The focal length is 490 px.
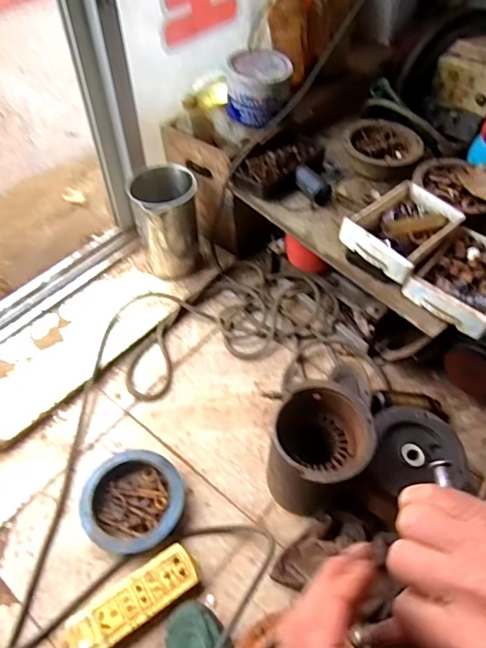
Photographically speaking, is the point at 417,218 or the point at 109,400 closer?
the point at 417,218

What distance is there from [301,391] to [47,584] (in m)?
0.486

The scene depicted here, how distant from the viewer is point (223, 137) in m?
1.027

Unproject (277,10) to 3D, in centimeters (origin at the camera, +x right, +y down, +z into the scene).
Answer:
(7.4, -66.1, 103.0)

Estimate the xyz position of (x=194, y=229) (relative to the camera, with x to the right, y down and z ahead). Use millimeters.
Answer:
(-107, -208, 1080)

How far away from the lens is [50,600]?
731mm

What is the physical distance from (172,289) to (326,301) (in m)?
0.341

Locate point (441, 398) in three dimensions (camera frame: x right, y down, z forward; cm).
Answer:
(38.4, 14.4, 94.7)

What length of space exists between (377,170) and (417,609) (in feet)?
2.809

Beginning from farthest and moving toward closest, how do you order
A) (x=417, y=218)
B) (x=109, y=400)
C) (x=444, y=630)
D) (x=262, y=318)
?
(x=262, y=318)
(x=109, y=400)
(x=417, y=218)
(x=444, y=630)

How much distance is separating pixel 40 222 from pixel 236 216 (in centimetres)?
47.6

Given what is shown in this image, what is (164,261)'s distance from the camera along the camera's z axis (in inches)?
42.74

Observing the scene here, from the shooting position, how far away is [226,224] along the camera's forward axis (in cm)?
108.8

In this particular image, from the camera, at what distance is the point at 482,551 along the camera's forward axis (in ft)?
0.849

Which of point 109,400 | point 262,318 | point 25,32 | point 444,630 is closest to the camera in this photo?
point 444,630

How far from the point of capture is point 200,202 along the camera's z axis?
109.1cm

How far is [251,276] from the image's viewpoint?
3.682ft

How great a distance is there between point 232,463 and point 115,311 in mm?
422

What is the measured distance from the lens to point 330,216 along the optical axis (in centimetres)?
91.1

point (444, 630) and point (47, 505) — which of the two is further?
point (47, 505)

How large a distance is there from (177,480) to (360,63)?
1108 mm

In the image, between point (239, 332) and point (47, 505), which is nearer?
point (47, 505)

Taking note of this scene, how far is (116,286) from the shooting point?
43.39 inches
